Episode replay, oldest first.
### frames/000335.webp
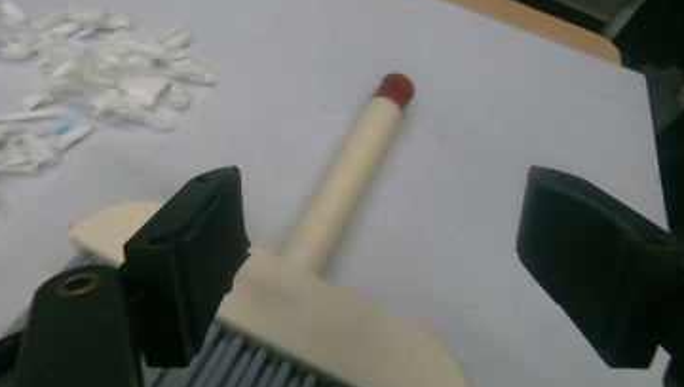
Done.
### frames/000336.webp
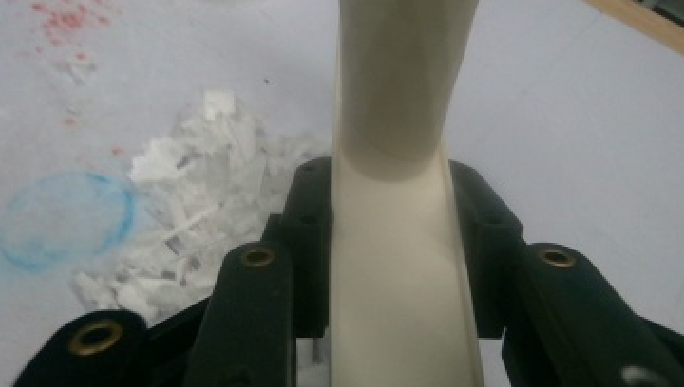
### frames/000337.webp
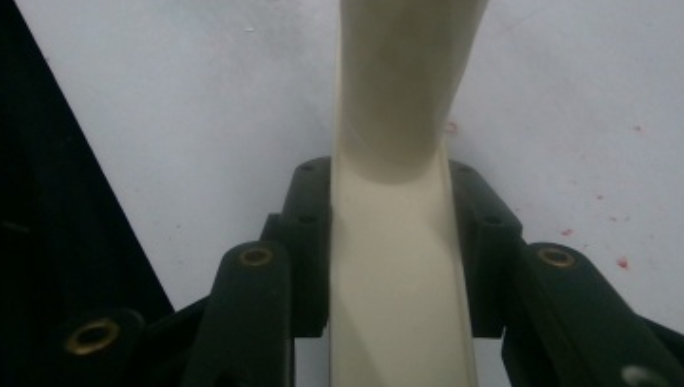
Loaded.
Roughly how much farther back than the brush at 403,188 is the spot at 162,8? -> 13.5 centimeters
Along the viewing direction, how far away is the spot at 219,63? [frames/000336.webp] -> 22.9 centimeters
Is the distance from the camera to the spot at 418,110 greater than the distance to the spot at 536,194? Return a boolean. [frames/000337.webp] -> false
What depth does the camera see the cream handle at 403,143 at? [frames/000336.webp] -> 9.1 centimeters
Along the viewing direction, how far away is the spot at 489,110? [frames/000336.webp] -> 24.3 centimeters
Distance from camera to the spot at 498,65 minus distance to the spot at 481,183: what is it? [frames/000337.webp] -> 12.2 centimeters
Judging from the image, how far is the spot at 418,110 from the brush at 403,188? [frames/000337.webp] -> 1.9 centimeters
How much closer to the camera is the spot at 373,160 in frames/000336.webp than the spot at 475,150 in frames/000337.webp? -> 10.6 centimeters
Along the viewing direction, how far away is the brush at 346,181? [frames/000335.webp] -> 20.9 centimeters
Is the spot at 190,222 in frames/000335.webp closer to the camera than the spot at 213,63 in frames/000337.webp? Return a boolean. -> true
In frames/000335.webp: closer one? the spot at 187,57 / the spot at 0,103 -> the spot at 0,103
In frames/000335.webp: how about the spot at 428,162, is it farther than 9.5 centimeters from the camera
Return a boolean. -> true
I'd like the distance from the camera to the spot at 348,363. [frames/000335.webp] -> 14.6 centimeters
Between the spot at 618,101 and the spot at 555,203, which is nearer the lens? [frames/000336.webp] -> the spot at 555,203
